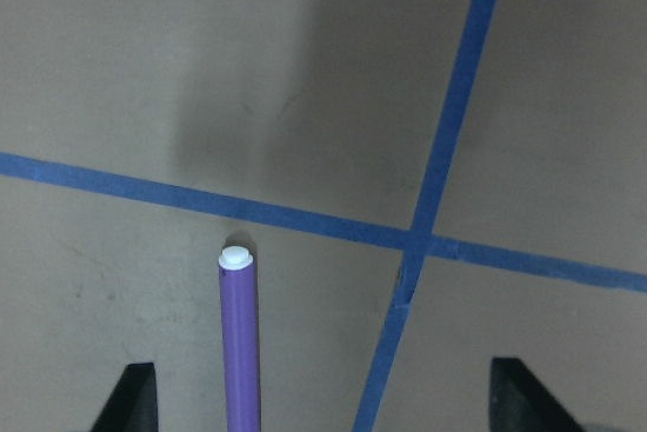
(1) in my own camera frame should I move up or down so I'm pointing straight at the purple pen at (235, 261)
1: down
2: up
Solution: 2: up
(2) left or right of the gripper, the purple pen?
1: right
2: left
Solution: 2: left
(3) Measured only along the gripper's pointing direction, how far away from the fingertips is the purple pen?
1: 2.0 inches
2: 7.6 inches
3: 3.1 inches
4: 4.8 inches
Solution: 3: 3.1 inches
